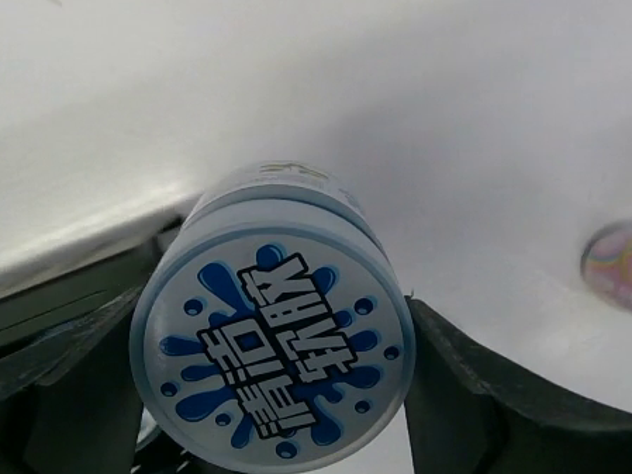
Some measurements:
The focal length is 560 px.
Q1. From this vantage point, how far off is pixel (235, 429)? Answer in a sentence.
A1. The camera sees pixel (235, 429) at a depth of 5 in.

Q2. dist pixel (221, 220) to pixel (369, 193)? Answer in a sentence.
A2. Measured in 3D, the distance from pixel (221, 220) to pixel (369, 193) is 8 in.

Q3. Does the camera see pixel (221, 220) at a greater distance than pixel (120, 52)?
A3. No

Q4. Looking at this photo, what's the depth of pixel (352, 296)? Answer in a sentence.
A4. From where the picture was taken, pixel (352, 296) is about 5 in away.

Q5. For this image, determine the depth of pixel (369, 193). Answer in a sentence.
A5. Along the camera's viewing axis, pixel (369, 193) is 13 in out.

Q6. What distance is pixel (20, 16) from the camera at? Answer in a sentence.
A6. Seen from the camera, pixel (20, 16) lies at a depth of 11 in.

